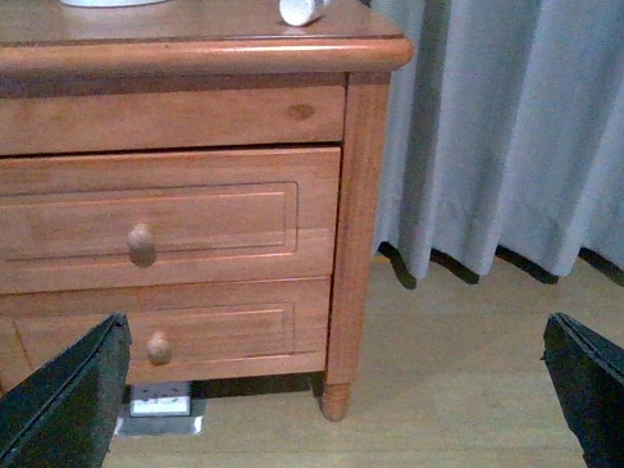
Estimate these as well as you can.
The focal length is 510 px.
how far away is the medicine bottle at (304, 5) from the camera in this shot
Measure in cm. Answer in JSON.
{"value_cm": 42.2}

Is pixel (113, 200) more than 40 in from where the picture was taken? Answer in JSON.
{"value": false}

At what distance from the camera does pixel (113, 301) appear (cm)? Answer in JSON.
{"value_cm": 53.0}

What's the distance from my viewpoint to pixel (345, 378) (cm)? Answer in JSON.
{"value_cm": 65.6}

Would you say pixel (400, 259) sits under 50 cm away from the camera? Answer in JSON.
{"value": false}

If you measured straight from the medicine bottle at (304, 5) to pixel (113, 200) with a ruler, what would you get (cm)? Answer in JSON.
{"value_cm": 24.1}

